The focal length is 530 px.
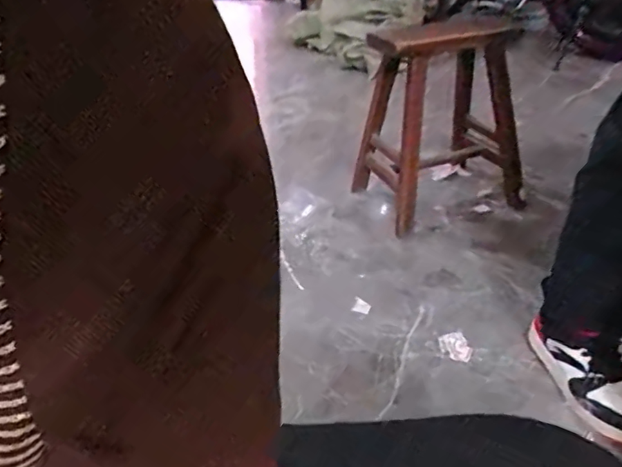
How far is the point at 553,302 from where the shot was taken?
93.3 centimetres

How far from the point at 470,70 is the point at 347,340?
80.4cm

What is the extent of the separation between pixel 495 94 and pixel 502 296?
58.5cm

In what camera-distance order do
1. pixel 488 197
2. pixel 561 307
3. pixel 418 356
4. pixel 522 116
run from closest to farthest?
pixel 561 307, pixel 418 356, pixel 488 197, pixel 522 116

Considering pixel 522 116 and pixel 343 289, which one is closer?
pixel 343 289

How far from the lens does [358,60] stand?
9.093 feet

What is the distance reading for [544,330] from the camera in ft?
3.045

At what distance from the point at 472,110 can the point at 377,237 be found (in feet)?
1.560

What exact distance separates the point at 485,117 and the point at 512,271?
0.518m

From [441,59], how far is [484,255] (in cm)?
60.5

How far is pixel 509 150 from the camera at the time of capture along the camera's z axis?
150.0cm

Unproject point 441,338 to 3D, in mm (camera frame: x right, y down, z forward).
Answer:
(254, 203, 1032)

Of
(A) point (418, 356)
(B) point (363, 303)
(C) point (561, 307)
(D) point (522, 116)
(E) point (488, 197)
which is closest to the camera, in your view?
(C) point (561, 307)

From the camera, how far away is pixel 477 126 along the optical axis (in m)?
1.548

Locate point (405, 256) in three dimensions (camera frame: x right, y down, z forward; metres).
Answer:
(0.236, 0.058, 1.331)

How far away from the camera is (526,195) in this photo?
150.0 centimetres

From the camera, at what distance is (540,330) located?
3.084ft

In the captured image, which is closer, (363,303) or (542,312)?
(542,312)

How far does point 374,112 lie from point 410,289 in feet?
1.892

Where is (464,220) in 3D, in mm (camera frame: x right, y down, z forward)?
(416, -36, 1438)

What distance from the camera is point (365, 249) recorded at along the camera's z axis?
4.424 feet

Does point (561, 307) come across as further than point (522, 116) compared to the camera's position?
No

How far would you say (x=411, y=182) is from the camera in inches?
52.32
